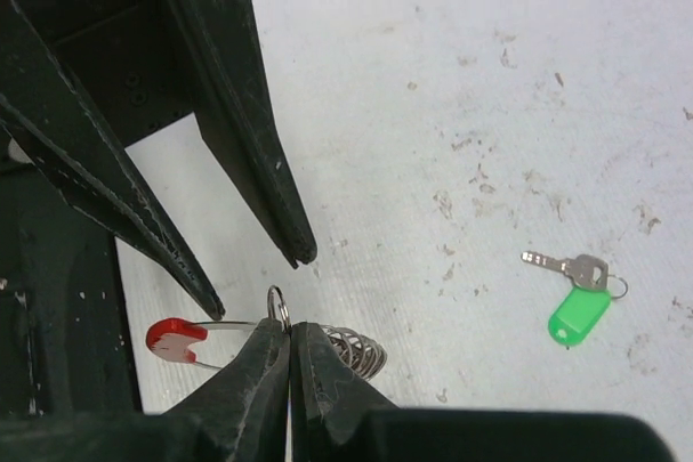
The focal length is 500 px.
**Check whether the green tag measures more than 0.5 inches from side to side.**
Yes.

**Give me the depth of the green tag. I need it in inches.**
12.0

